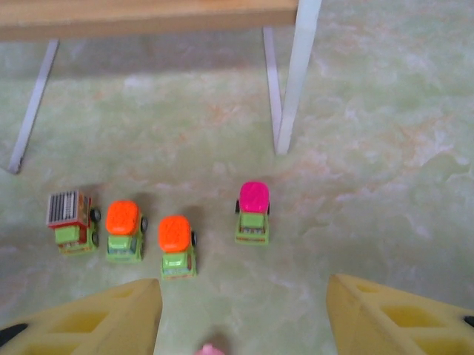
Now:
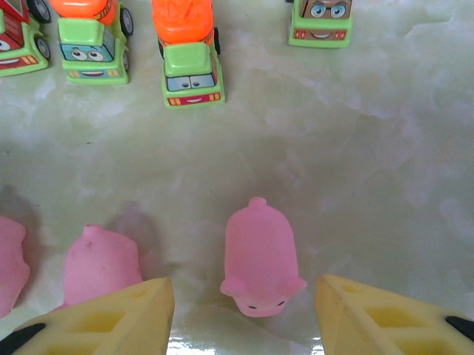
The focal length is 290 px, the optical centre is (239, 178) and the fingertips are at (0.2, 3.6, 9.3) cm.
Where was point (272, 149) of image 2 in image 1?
[222, 305]
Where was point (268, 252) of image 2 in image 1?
out of view
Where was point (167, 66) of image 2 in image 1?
[163, 263]
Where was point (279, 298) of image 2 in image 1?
out of view
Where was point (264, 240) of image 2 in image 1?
out of view
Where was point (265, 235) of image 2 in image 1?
out of view
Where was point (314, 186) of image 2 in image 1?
[246, 330]
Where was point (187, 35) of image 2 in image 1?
[175, 248]
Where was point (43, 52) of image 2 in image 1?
[94, 242]
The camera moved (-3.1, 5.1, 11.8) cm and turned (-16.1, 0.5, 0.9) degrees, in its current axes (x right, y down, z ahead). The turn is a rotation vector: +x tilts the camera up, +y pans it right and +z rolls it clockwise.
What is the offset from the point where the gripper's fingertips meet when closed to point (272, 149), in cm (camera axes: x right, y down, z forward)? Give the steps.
In image 1: (222, 305)
Lens distortion: small
Corrected for the turn = (222, 305) rotated by (16.1, -0.5, -0.9) degrees = (222, 217)
Parallax in y = 217 - 149 = 68 px
Pixels from centre = 217 - 178 = 39 px
Depth = (focal length * move down - pixels from centre * move ahead) / parallax = (290 * 5.1 - 39 * 11.8) / 68 = (1479 - 460.2) / 68 = 1018.8 / 68 = 15.0 cm
Right of the camera = (x - centre x) * depth / focal length = (272 - 239) * 15.0 / 290 = 1.7 cm
Down from the camera = (y - centre y) * depth / focal length = (149 - 178) * 15.0 / 290 = -1.5 cm
From the fingertips = (right, down, depth) - fingertips = (1.7, -1.5, 15.0) - (0.2, 3.6, 9.3) = (1.5, -5.1, 5.7) cm
Is that point where the fingertips would close? no
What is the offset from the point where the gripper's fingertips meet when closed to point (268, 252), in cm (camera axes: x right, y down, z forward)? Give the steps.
In image 1: out of view, so can't triangulate
Depth by eye ≈ 11.1 cm
Right of the camera = (x - centre x) * depth / focal length = (268 - 239) * 11.1 / 290 = 1.1 cm
Down from the camera = (y - centre y) * depth / focal length = (252 - 178) * 11.1 / 290 = 2.8 cm
From the fingertips = (right, down, depth) - fingertips = (1.1, 2.8, 11.1) - (0.2, 3.6, 9.3) = (0.9, -0.8, 1.8) cm
Is that point where the fingertips would close? no
